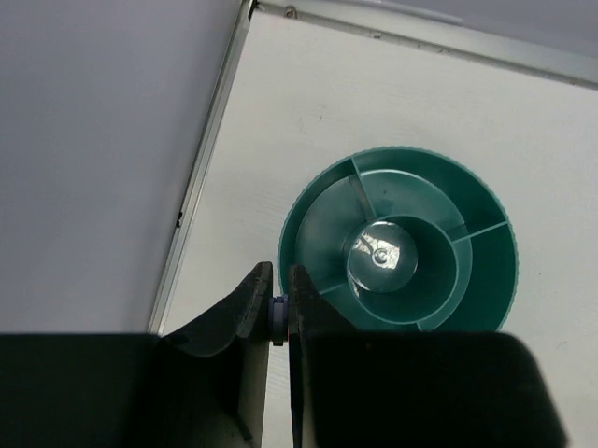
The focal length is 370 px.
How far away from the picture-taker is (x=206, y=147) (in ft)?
1.166

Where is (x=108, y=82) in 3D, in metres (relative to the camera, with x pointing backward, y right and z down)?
(-0.244, -0.126, -0.099)

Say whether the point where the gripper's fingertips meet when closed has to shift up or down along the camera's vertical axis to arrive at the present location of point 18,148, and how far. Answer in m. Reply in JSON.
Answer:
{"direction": "up", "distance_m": 0.060}

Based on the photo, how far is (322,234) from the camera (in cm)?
25.0

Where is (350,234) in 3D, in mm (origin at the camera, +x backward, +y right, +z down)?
(-243, 37, 3)

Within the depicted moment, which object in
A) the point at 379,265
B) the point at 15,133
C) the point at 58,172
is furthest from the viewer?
the point at 379,265

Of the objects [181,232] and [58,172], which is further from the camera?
[181,232]

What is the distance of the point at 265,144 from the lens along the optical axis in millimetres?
338

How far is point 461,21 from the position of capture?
331mm

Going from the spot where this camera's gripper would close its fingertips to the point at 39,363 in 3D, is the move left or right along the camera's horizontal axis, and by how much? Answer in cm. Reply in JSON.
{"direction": "left", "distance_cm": 1.7}

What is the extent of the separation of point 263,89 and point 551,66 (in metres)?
0.257

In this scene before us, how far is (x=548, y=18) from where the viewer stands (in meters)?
0.306

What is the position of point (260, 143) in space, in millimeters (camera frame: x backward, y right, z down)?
(-338, -33, -80)

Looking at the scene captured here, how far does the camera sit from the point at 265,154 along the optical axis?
338 mm

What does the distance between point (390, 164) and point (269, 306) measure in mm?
160

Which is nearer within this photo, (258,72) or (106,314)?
(106,314)

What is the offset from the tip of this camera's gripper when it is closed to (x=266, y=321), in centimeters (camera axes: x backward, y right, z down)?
(3.5, -0.4, 1.2)

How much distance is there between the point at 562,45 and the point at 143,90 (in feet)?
1.189

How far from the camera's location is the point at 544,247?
309mm

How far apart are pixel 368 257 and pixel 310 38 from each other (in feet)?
0.693

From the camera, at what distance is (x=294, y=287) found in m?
0.111

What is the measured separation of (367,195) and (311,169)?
4.10 inches

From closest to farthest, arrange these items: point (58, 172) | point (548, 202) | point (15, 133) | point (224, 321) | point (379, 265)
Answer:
point (224, 321) → point (15, 133) → point (58, 172) → point (379, 265) → point (548, 202)

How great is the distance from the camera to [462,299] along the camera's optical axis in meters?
0.247

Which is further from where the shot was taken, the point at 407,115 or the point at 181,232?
the point at 181,232

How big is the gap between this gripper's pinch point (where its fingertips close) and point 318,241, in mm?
103

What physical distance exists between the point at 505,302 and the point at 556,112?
0.636 feet
